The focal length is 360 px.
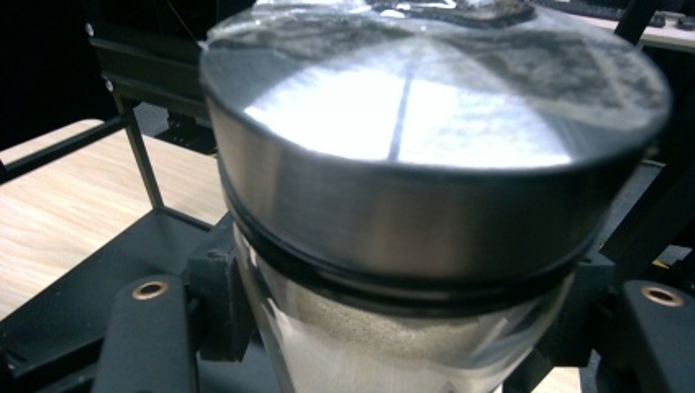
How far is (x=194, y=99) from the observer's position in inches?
11.03

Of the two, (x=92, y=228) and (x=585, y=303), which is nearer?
(x=585, y=303)

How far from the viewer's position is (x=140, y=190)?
1.521 feet

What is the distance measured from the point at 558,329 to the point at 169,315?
77mm

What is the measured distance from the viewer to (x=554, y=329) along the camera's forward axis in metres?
0.075

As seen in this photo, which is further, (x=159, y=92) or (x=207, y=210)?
(x=207, y=210)

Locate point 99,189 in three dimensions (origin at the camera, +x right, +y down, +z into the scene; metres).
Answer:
(-0.322, -0.009, 0.459)

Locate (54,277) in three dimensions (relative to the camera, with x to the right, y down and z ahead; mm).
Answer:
(-288, 80, 349)

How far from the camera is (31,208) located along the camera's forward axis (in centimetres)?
42.1

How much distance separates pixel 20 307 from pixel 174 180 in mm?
220

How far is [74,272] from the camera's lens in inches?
13.29

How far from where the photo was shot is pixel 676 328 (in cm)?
5.7

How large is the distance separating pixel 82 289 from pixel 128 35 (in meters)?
0.228

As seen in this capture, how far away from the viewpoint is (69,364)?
62 millimetres

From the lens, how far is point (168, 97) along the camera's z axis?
0.291 m

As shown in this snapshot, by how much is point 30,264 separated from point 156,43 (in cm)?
27.0

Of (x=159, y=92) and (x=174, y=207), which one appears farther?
(x=174, y=207)

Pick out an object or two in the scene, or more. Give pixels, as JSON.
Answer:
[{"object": "jar", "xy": [426, 187]}]
